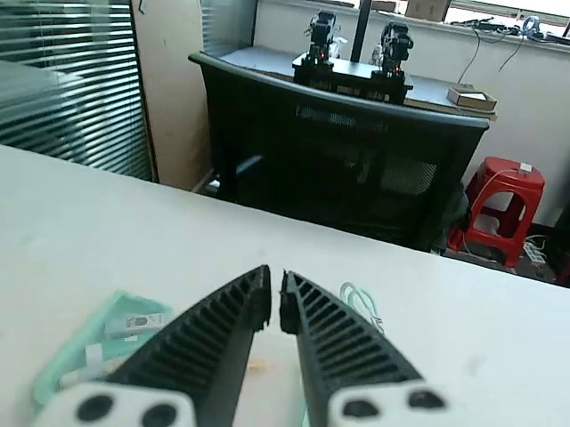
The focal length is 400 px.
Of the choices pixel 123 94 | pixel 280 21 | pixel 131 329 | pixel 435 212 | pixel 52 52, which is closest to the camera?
pixel 131 329

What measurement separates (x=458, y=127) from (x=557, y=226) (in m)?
1.928

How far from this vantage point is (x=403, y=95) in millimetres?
1234

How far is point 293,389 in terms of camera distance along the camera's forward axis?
0.355 meters

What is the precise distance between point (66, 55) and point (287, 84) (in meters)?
0.652

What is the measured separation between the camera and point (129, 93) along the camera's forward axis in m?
1.170

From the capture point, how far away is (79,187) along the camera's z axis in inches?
23.03

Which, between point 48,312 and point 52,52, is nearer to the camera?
point 48,312

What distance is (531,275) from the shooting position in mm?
1846

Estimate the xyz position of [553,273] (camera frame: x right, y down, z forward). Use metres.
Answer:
(1.214, 0.279, 1.883)

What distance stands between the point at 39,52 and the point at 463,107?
4.652ft

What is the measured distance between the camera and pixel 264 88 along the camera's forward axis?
23.12 inches

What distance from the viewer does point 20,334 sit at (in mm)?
359

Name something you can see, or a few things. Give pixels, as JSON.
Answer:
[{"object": "dark mesh chair", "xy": [356, 170]}]

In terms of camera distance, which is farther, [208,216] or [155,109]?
[155,109]

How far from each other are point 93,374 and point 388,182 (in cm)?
51.5

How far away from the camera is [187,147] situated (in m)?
1.403

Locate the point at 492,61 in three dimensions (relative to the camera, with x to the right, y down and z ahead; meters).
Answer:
(0.920, -0.703, 1.861)
